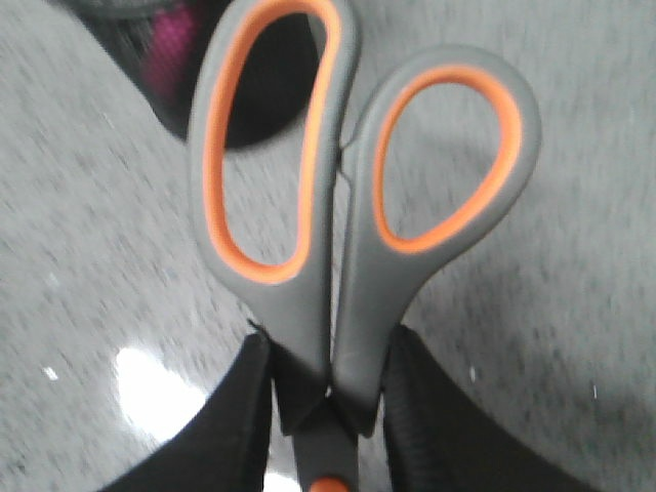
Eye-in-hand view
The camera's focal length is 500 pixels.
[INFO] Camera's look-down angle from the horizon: 76 degrees
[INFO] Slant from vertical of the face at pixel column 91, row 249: 90 degrees
